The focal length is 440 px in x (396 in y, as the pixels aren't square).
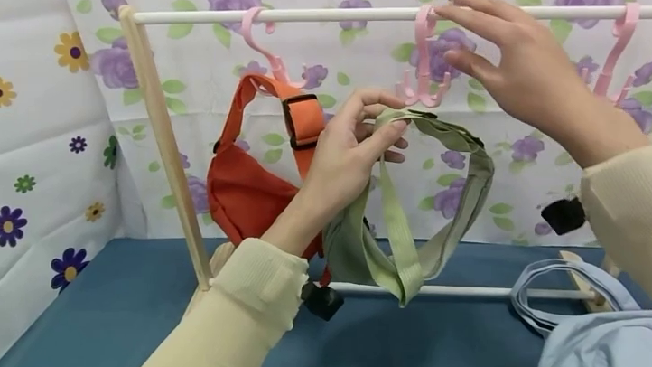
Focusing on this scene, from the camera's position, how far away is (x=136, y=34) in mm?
475

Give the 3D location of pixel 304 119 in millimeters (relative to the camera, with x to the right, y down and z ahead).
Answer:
(-23, -77, 479)

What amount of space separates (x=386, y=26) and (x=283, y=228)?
373 mm

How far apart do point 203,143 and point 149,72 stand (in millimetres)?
230

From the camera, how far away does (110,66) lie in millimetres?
629

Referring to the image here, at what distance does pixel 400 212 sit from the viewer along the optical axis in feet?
1.45

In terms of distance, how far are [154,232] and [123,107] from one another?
0.28 m

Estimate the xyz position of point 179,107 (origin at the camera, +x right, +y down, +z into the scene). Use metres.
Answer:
(-0.224, -0.129, 0.685)

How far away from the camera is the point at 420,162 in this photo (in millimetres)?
710

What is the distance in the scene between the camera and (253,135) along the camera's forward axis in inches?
27.19

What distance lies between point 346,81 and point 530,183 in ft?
1.11

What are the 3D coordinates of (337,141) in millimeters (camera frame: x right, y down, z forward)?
(10, -41, 390)

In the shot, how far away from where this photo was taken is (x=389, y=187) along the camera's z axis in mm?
440

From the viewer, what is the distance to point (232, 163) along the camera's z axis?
622 millimetres

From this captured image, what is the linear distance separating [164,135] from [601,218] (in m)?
0.47

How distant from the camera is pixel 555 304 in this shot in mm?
643

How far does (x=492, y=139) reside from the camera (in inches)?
26.48
